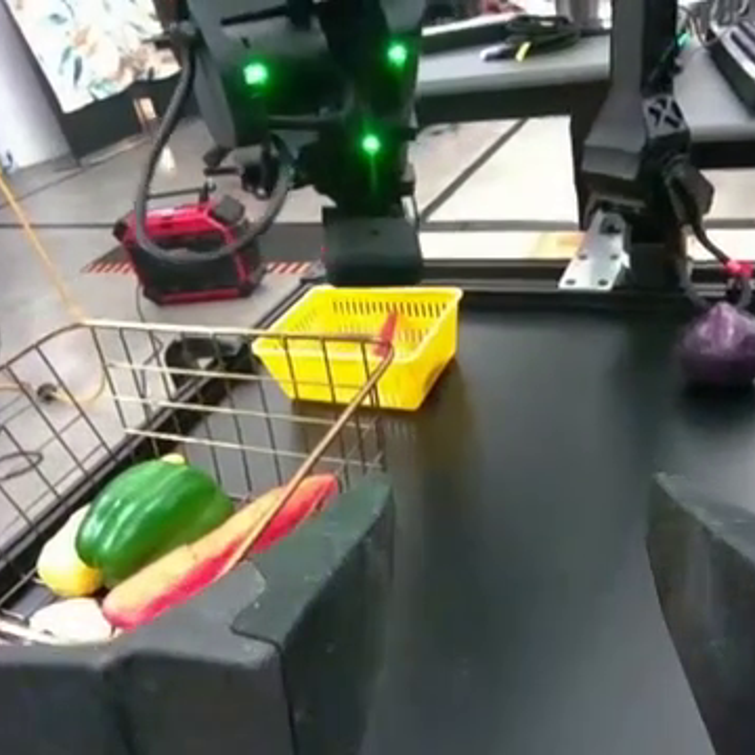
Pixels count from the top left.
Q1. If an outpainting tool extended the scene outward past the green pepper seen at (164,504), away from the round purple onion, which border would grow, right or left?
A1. left

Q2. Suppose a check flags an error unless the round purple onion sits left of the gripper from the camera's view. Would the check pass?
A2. no

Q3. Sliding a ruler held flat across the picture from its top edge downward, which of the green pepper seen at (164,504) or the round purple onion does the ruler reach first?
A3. the round purple onion

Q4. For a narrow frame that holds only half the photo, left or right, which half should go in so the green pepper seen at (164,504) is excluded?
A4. right

